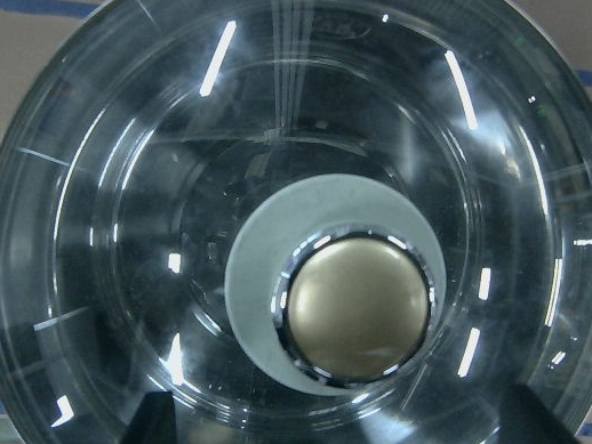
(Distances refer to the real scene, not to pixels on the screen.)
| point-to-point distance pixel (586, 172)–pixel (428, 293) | 0.103 m |
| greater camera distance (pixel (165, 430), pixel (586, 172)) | pixel (586, 172) |
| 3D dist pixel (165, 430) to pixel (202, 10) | 0.143 m |
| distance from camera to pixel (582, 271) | 0.208 m |
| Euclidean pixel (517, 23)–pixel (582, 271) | 0.099 m |
